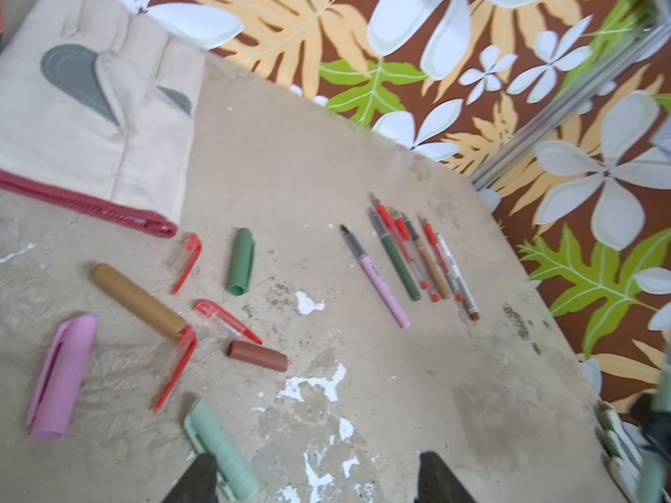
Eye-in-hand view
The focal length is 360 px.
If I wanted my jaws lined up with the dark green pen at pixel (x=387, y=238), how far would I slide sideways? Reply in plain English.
I'd say 0.082 m to the right.
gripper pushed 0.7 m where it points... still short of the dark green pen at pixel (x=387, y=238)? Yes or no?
no
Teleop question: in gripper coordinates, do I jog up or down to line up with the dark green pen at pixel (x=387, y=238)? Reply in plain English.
The gripper should go down.
